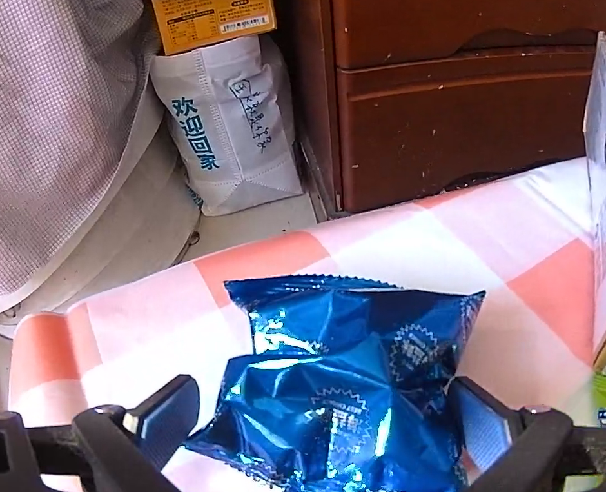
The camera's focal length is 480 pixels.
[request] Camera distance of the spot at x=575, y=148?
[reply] 20.9 in
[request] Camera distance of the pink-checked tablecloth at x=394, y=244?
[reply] 8.5 in
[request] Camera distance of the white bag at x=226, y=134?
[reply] 22.4 in
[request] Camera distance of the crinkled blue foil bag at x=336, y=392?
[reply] 4.7 in
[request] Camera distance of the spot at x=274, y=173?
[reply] 25.0 in
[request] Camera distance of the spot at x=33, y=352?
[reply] 7.3 in
